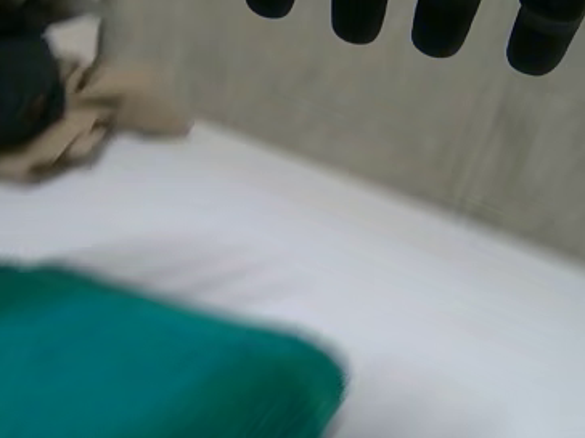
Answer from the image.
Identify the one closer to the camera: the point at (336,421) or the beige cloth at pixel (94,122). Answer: the point at (336,421)
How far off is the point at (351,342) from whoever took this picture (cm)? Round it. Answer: 36 cm
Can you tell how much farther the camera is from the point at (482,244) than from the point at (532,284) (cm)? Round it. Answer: 8 cm
